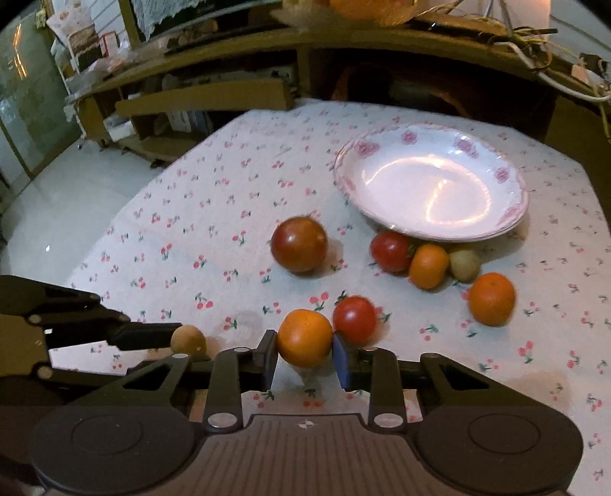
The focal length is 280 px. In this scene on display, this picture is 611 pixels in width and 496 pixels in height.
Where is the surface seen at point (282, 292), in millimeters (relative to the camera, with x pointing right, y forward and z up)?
(-20, 213, -18)

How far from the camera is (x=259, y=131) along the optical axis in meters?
0.379

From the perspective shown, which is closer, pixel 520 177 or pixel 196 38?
pixel 520 177

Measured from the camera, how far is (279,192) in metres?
0.286

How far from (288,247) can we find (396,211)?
104 millimetres

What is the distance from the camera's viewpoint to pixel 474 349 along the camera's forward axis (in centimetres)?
15.9

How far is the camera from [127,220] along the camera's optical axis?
0.294 m

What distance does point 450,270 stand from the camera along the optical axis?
19.0cm

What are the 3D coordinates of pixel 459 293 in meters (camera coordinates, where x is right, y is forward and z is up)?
(0.111, 0.186, -0.019)

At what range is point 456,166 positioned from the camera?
26.0cm

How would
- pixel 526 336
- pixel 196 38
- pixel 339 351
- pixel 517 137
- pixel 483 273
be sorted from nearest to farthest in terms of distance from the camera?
1. pixel 339 351
2. pixel 526 336
3. pixel 483 273
4. pixel 517 137
5. pixel 196 38

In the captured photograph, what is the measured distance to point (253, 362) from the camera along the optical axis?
98mm

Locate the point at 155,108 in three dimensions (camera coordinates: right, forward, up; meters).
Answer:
(-0.406, 0.577, 0.421)

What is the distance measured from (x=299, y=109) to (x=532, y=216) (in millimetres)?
375

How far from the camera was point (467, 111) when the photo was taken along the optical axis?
35.0 cm

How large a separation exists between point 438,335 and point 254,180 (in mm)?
247

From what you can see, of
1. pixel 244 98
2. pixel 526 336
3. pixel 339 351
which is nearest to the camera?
pixel 339 351

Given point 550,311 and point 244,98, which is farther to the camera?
point 244,98

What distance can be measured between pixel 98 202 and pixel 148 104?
558 millimetres

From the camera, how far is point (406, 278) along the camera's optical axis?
0.666 ft

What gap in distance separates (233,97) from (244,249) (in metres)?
0.375

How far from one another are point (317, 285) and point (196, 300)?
0.325 feet

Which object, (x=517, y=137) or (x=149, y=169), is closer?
(x=517, y=137)
